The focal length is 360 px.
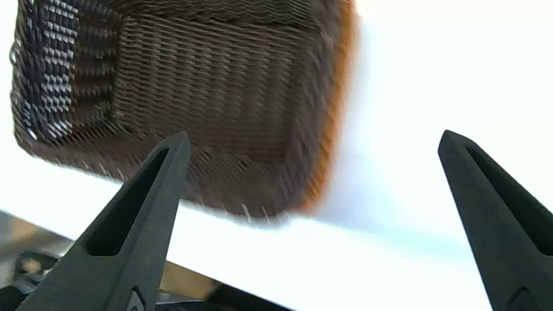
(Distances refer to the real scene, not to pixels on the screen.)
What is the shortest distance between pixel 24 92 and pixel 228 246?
280 millimetres

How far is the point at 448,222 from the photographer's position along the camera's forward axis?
34.7cm

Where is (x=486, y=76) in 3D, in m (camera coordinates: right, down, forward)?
(0.194, -0.073, 0.329)

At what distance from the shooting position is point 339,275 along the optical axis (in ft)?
1.28

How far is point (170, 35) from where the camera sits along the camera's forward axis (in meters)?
0.44

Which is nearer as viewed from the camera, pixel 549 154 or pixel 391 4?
pixel 549 154

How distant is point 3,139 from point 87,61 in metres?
0.29

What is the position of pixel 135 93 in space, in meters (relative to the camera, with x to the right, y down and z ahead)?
(-0.180, -0.079, 0.462)

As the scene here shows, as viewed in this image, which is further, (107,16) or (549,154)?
(107,16)

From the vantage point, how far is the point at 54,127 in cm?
41.1

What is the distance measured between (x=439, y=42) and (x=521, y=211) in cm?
29.3

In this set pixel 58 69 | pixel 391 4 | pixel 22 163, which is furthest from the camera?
pixel 22 163

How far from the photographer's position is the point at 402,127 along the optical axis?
36.0cm

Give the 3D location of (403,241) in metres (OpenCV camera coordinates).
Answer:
(0.129, 0.087, 0.364)

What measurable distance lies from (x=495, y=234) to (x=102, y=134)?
453 mm

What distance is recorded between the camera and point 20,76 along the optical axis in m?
0.38

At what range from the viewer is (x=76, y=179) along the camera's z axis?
1.768ft

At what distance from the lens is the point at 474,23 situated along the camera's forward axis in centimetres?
33.1

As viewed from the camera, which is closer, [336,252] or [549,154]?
[549,154]

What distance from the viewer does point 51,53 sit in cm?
40.0

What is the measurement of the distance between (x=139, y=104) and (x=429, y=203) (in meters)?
0.36

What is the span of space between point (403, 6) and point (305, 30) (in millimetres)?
99

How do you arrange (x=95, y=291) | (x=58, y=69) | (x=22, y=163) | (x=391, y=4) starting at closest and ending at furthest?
1. (x=95, y=291)
2. (x=391, y=4)
3. (x=58, y=69)
4. (x=22, y=163)
